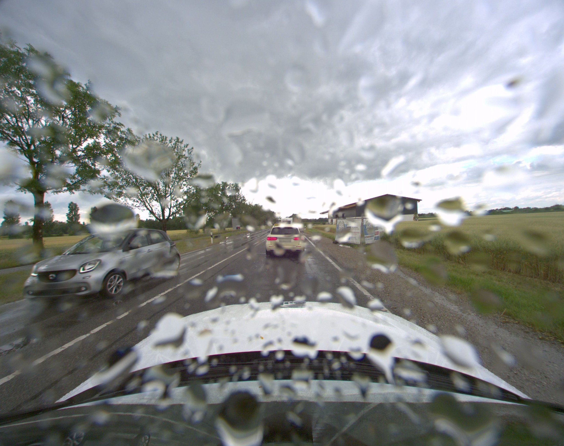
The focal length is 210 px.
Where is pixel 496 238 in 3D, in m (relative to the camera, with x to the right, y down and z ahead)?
(7.74, 0.60, 7.77)

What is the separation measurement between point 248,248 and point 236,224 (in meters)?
34.2

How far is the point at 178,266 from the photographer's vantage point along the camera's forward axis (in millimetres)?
7638

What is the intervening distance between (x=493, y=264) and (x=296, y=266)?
6.76 m

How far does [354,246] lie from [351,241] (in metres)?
0.57

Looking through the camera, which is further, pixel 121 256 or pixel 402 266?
pixel 402 266

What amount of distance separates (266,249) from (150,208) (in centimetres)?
2772

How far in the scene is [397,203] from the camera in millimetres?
75184

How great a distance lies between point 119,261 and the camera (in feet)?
16.8

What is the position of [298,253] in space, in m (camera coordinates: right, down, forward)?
(0.54, 1.34, 9.14)

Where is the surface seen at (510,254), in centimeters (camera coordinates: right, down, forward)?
(699, 102, 655)

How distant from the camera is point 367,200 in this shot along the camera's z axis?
2956 inches

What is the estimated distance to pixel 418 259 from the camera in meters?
8.75

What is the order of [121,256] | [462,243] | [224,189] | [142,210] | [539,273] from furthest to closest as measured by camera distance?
[224,189] > [142,210] > [462,243] > [539,273] > [121,256]

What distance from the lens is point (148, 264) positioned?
5.88 m

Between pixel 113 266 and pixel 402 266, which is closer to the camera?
pixel 113 266

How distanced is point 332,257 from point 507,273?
5.42 metres

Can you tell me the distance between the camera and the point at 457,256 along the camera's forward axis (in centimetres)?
832

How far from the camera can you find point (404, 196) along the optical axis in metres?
74.7

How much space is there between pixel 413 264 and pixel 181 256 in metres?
8.10

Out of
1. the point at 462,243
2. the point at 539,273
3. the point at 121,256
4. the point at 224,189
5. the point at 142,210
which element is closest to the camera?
the point at 121,256

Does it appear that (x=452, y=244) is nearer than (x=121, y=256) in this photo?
No

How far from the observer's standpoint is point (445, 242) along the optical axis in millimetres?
8982
